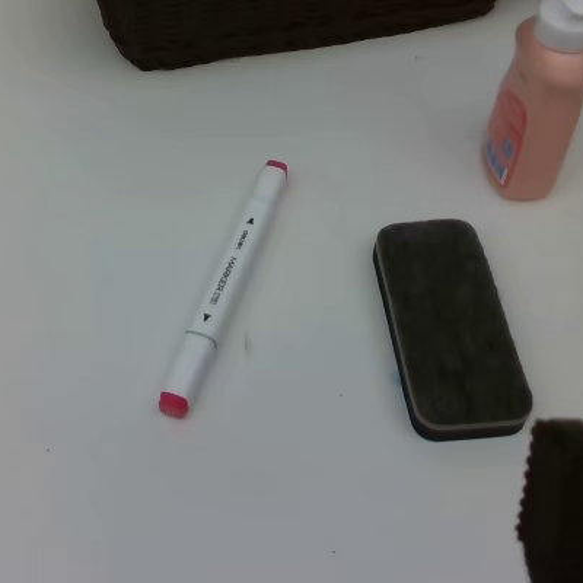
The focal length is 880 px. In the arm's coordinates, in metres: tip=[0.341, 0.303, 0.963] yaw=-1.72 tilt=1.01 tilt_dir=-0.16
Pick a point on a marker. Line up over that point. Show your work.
Marker: at (228, 283)
Going straight down, the gripper lands: below the picture
Error right in the picture ≈ 0.008 m
Error up in the picture ≈ 0.193 m
Picture right, in the arm's axes = (cos(yaw), sin(yaw)) = (cos(-1.72), sin(-1.72)) = (-0.149, -0.989)
Picture up, in the arm's axes = (-sin(yaw), cos(yaw)) = (0.989, -0.149)
Move = error right · picture right + error up · picture up = 0.008 · (-0.149, -0.989) + 0.193 · (0.989, -0.149) = (0.190, -0.037) m
Target = tip + move = (0.341, 0.303) + (0.190, -0.037) = (0.531, 0.266) m
Distance to move = √(0.190² + (-0.037)²) = 0.194 m
Lined up before moving (within 0.02 m)? 0.194 ≥ 0.02, so no
